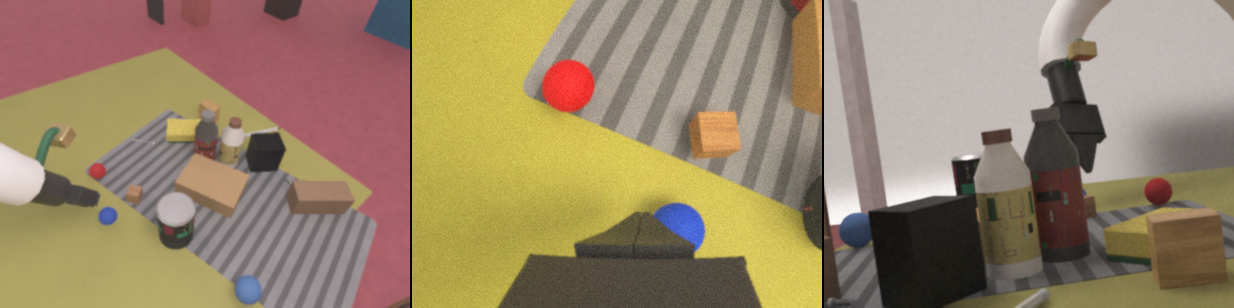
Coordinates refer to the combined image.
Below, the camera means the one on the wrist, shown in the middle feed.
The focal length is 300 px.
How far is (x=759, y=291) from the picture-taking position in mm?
208

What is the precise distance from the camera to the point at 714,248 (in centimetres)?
21.7

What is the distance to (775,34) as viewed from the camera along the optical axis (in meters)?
0.257

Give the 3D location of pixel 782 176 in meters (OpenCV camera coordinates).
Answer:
(0.139, 0.018, 0.227)

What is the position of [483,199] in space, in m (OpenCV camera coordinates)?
(-0.108, 0.035, 0.224)

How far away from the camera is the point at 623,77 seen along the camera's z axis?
0.801ft

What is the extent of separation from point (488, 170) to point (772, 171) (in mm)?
235

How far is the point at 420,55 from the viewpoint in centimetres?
25.3

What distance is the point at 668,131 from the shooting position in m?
0.234

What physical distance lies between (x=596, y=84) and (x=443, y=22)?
187mm

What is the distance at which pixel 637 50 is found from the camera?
9.83 inches

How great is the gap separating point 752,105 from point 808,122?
0.201 ft

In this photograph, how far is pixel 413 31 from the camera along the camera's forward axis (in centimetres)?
26.0
